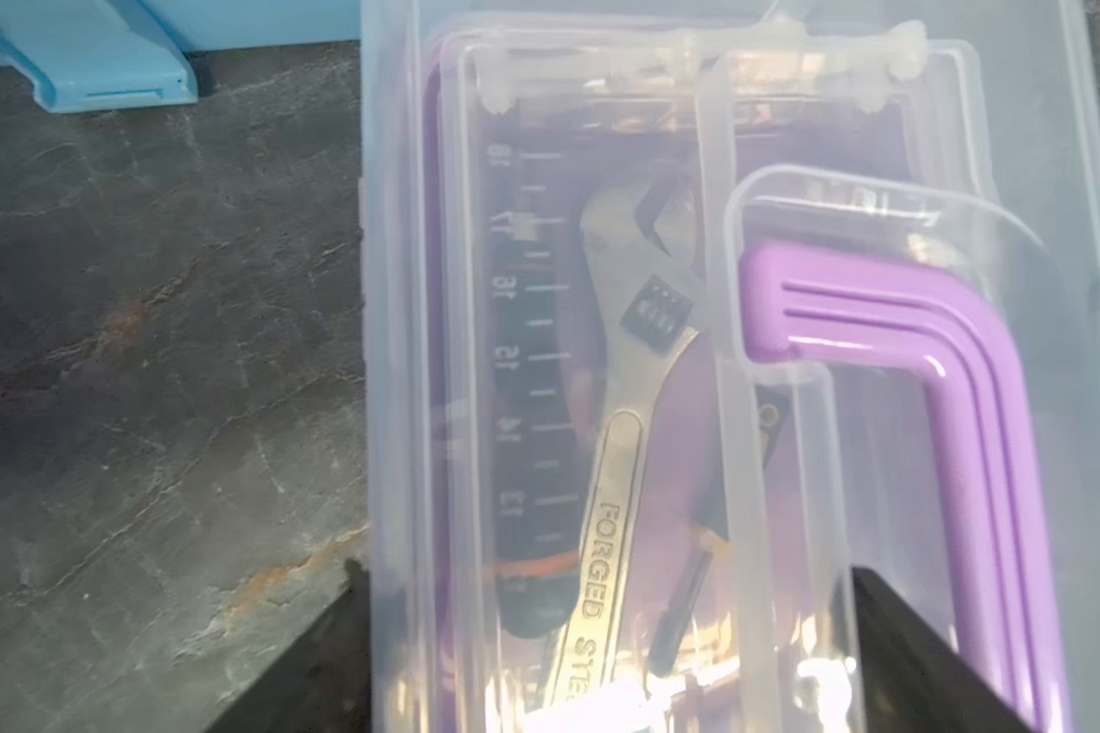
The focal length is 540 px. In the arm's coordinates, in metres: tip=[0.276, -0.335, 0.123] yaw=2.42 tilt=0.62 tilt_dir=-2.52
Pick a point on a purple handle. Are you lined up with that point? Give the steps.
Purple handle: at (975, 391)
Where the gripper would land if lowered straight down: (555, 483)
Offset right in the picture ≈ 0.065 m
Offset up in the picture ≈ 0.034 m
Picture right, in the arm's axes = (cos(yaw), sin(yaw)) = (cos(2.42), sin(2.42)) = (-0.751, 0.661)
Picture up, in the arm's axes = (-sin(yaw), cos(yaw)) = (-0.661, -0.751)
Move = offset right × picture right + offset up × picture up = 0.065 × (-0.751, 0.661) + 0.034 × (-0.661, -0.751) = (-0.071, 0.017) m
Goal = tip + move = (0.276, -0.335) + (-0.071, 0.017) = (0.205, -0.318) m
Length of the move = √((-0.071)² + 0.017²) = 0.073 m
Lined up (within 0.02 m)? 0.073 ≥ 0.02, so no
